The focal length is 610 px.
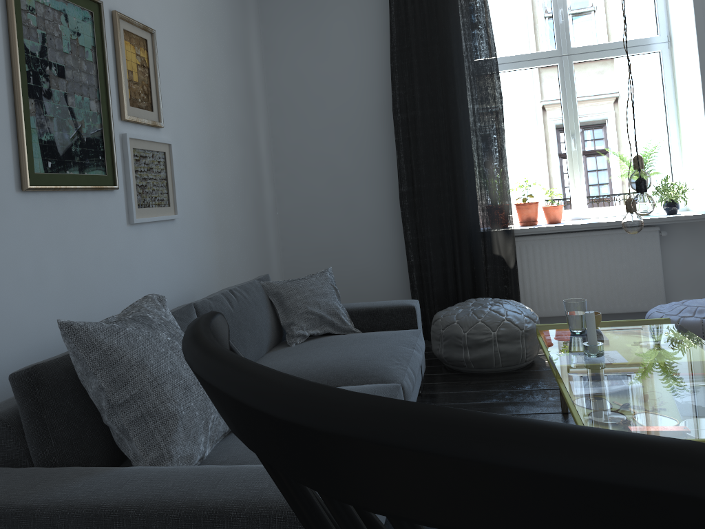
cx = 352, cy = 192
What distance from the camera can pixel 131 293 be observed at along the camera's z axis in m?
2.68

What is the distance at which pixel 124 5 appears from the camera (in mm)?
2839

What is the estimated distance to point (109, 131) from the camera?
2.61m

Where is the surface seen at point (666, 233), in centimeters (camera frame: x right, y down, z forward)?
(220, 29, 426)

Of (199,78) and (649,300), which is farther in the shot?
(649,300)

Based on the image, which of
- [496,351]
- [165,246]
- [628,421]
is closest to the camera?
[165,246]

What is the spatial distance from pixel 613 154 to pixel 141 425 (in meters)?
4.20

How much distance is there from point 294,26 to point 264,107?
677mm

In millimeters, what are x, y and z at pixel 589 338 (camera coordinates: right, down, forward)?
(908, 560, 2320)

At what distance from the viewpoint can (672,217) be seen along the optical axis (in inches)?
165

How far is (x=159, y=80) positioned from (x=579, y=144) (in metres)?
3.26

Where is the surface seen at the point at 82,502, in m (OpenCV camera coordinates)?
(-0.58, 0.66, 1.30)

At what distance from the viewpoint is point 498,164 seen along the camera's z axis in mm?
4295

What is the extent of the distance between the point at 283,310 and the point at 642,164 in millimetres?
1856

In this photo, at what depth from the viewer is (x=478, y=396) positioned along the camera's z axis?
3.17 m

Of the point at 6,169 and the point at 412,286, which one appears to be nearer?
the point at 6,169

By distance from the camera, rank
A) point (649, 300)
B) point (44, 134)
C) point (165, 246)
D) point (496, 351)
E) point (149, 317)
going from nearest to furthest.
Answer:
1. point (149, 317)
2. point (44, 134)
3. point (165, 246)
4. point (496, 351)
5. point (649, 300)

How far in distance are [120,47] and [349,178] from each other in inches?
88.6

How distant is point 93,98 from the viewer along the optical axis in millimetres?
2535

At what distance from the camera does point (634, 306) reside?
428 cm

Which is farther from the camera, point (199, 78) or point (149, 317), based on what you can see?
point (199, 78)

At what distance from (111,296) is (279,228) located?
2.28 m

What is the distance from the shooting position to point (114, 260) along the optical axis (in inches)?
101
